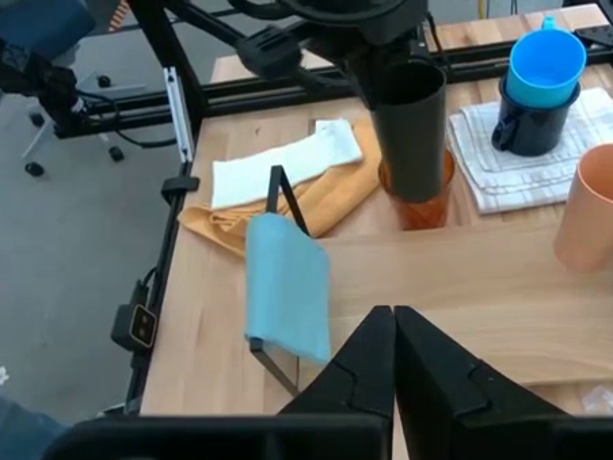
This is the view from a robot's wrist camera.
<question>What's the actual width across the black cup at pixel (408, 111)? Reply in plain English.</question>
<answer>A gripper closing on the black cup at pixel (408, 111) needs an opening of about 66 mm.</answer>
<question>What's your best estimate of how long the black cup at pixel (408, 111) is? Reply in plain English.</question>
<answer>Lengthwise, the black cup at pixel (408, 111) comes in at around 148 mm.</answer>
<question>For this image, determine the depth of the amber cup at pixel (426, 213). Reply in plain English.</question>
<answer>From the lens, the amber cup at pixel (426, 213) is about 543 mm away.</answer>
